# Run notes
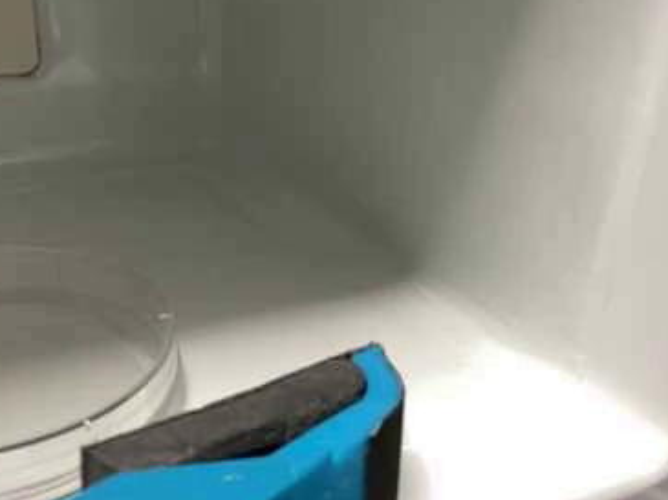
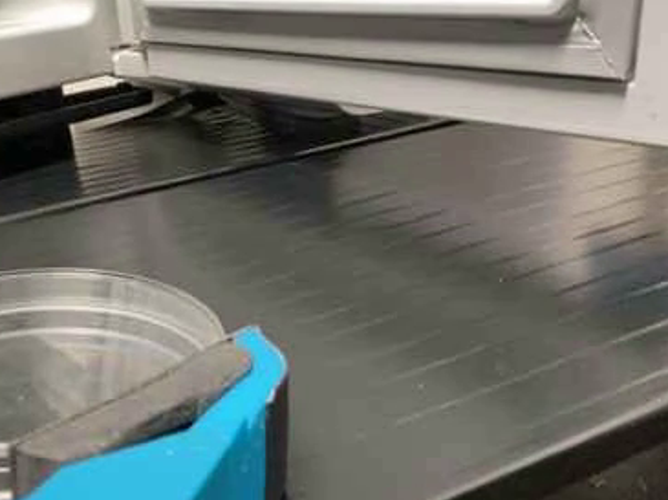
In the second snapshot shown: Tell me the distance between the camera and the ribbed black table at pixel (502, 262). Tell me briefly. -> That's 29.6 cm.
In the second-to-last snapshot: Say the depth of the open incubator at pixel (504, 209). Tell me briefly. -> 24.6 cm.
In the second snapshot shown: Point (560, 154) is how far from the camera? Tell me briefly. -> 41.6 cm.
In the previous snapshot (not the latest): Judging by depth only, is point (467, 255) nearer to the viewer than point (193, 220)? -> yes
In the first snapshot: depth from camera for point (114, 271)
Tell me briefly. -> I'd say 25.0 cm.
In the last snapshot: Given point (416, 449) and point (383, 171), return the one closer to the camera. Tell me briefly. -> It looks like point (416, 449) is nearer.
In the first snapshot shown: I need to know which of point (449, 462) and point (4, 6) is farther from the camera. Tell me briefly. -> Point (4, 6) is the farther one.
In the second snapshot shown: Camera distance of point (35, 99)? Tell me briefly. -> The depth is 46.6 cm.
